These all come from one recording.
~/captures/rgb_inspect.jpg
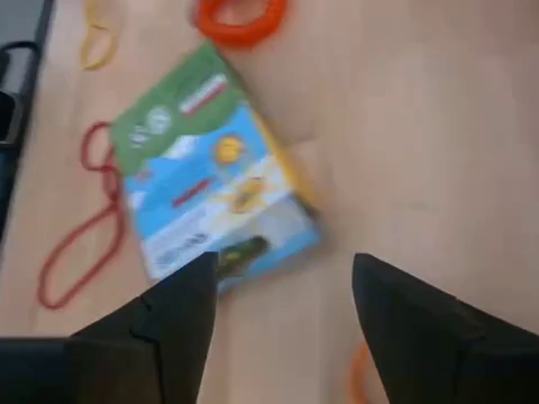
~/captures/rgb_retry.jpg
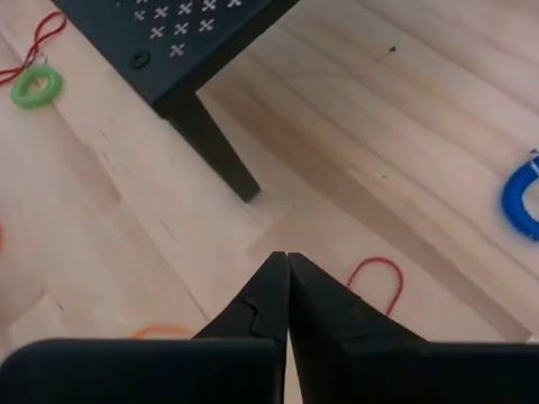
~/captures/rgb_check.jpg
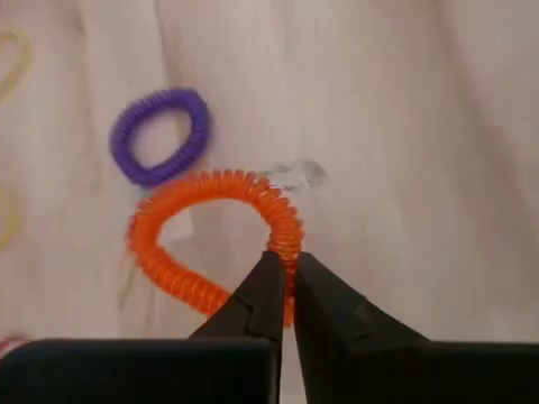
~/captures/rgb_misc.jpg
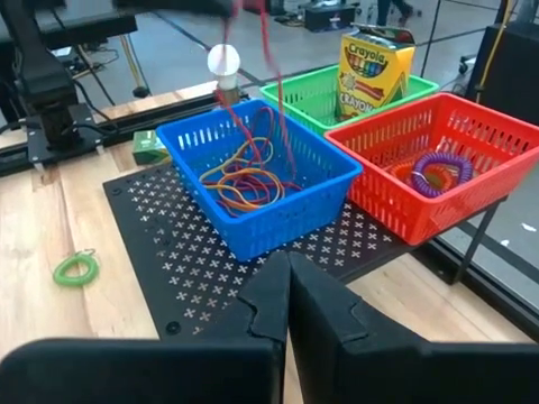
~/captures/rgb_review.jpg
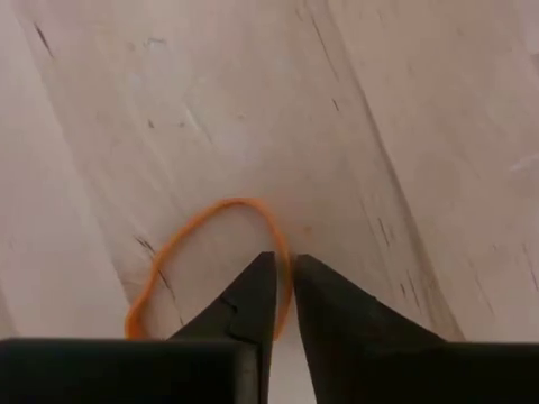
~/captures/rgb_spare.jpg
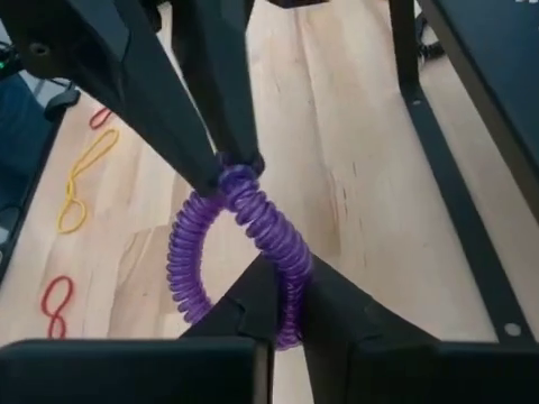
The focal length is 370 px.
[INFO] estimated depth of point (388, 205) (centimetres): 24.5
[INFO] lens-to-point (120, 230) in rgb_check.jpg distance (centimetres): 18.0
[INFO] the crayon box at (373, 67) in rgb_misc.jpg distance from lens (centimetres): 36.1
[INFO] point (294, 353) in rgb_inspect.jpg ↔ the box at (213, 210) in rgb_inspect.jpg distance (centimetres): 6.5
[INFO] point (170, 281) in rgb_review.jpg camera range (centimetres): 11.4
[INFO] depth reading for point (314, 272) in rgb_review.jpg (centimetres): 8.9
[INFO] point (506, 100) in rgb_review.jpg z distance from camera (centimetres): 10.4
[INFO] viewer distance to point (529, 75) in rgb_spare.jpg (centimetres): 10.0
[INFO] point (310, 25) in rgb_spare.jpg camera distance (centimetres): 38.3
